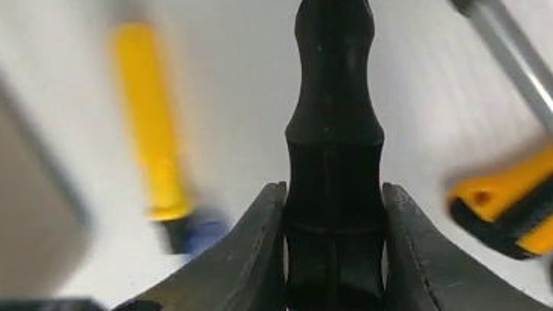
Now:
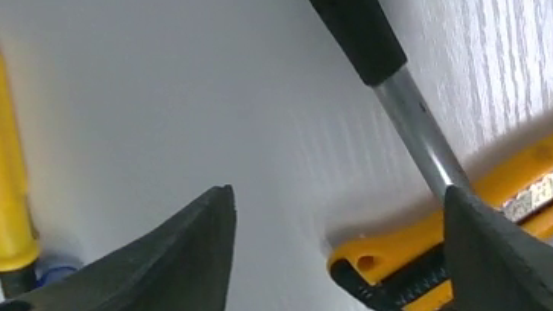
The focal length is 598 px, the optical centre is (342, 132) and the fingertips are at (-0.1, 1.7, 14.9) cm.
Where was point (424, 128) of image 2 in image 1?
[528, 62]
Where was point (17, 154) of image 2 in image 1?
[171, 118]
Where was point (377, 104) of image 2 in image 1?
[475, 38]
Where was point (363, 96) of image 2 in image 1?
[462, 32]
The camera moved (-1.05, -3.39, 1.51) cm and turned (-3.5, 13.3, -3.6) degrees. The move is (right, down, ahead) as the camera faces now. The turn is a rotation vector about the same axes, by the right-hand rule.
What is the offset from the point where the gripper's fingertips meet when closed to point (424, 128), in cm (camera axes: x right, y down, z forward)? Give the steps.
Match in image 1: (528, 62)
Lens distortion: small
Without the rotation = (528, 62) rotated by (3.5, -13.3, 3.6) degrees = (389, 36)
Parallax in y = 36 - 128 = -92 px
Pixels from centre = 36 - 132 = -96 px
Depth = (focal length * move down - pixels from centre * move ahead) / parallax = (598 * (-3.39) - (-96) * 1.51) / (-92) = (-2027.22 - (-144.96)) / (-92) = -1882.26 / (-92) = 20.5 cm
Right of the camera = (x - centre x) * depth / focal length = (424 - 342) * 20.5 / 598 = 2.8 cm
Down from the camera = (y - centre y) * depth / focal length = (128 - 132) * 20.5 / 598 = -0.1 cm
From the fingertips = (right, down, depth) - fingertips = (2.8, -0.1, 20.5) - (-0.1, 1.7, 14.9) = (2.9, -1.8, 5.6) cm
Between the fingers? no
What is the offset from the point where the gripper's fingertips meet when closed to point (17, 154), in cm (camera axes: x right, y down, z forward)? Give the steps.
Match in image 1: (171, 118)
Lens distortion: small
Without the rotation = (171, 118) rotated by (3.5, -13.3, 3.6) degrees = (9, 61)
Parallax in y = 61 - 154 = -93 px
Pixels from centre = 61 - 132 = -71 px
Depth = (focal length * move down - pixels from centre * move ahead) / parallax = (598 * (-3.39) - (-71) * 1.51) / (-93) = (-2027.22 - (-107.21)) / (-93) = -1920.01 / (-93) = 20.6 cm
Right of the camera = (x - centre x) * depth / focal length = (17 - 342) * 20.6 / 598 = -11.2 cm
Down from the camera = (y - centre y) * depth / focal length = (154 - 132) * 20.6 / 598 = 0.8 cm
From the fingertips = (right, down, depth) - fingertips = (-11.2, 0.8, 20.6) - (-0.1, 1.7, 14.9) = (-11.1, -0.9, 5.7) cm
Between the fingers? no
